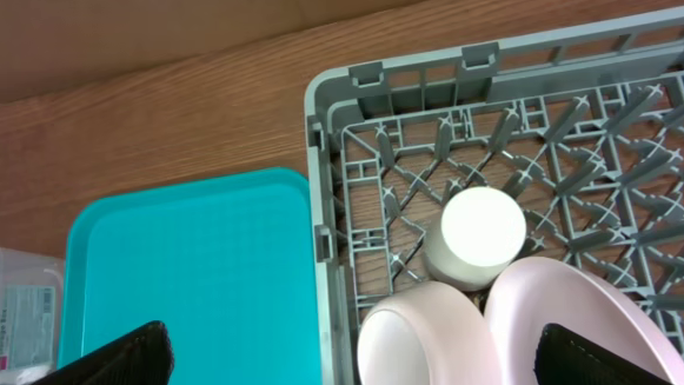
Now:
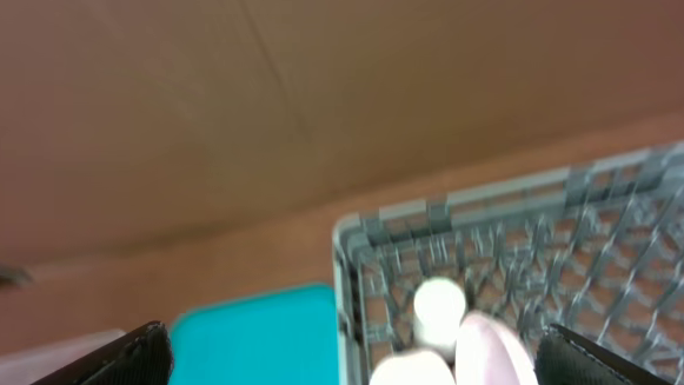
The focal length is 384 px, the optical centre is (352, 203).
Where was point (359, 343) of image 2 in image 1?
[343, 257]
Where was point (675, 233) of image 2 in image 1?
out of view
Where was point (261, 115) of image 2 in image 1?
out of view
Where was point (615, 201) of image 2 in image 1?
out of view
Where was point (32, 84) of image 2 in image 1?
out of view
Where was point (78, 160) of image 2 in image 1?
out of view
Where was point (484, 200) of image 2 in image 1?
[557, 48]
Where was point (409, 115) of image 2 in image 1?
out of view
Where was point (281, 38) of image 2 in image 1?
out of view
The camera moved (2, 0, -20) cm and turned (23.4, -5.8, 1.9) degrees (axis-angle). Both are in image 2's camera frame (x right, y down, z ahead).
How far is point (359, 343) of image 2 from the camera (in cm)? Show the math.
Match in image 1: (343, 257)
Lens distortion: small
With the camera's turn undone = (343, 257) rotated by (-23.4, 5.8, -1.9) degrees = (389, 438)
Parallax in y = 438 − 343 = 95 px
Pixels from centre = 438 − 203 = 235 px
Depth = (focal length × move down − pixels from centre × move ahead) ÷ parallax = (384 × 0 − 235 × (-20)) ÷ 95 = (0 − (-4700)) ÷ 95 = 4700 ÷ 95 = 49.5 cm
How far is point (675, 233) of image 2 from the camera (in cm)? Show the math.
Match in image 1: out of view, so can't triangulate
Depth ≈ 47.3 cm
